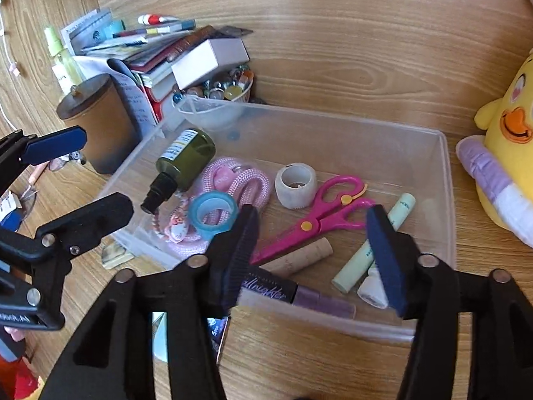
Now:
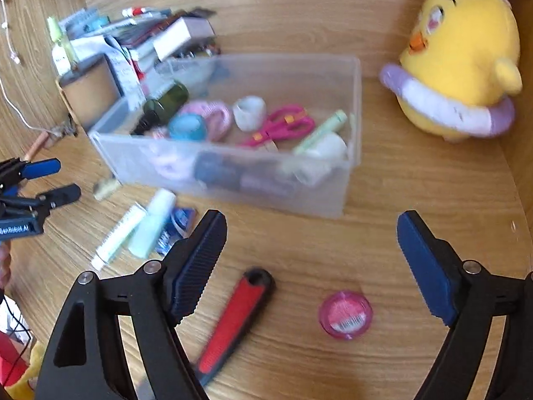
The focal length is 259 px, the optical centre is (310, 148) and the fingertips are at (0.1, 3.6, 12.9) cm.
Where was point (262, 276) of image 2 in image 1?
out of view
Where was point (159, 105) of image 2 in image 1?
[176, 170]
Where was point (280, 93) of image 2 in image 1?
[335, 159]
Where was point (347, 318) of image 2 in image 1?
out of view
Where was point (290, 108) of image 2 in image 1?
[346, 179]
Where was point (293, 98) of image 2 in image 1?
[351, 166]
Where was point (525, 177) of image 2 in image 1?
out of view
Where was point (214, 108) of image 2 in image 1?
[248, 177]
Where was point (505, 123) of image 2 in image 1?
out of view
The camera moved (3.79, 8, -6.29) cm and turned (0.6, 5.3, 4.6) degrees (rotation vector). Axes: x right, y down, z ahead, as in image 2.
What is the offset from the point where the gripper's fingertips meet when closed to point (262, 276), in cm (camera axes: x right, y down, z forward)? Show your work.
Same point in image 1: out of view, so can't triangulate
Depth by eye ≈ 16.3 cm
Right of the camera ≈ -3.3 cm
Down from the camera ≈ 9.0 cm
Offset = (right, down, depth) - fingertips = (-3.3, 9.0, 16.3) - (0.1, 3.6, 12.9) = (-3.4, 5.4, 3.4) cm
If I closed now, would that point be between the fingertips? no
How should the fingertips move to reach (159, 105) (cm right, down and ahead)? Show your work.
Same point in image 1: (176, 170)
Lens distortion: too large to triangulate
Depth by eye ≈ 25.7 cm
Right of the camera ≈ -17.2 cm
Down from the camera ≈ -4.8 cm
Offset = (right, down, depth) - fingertips = (-17.2, -4.8, 25.7) - (0.1, 3.6, 12.9) = (-17.3, -8.4, 12.8) cm
If I closed now, would that point be between the fingertips? no
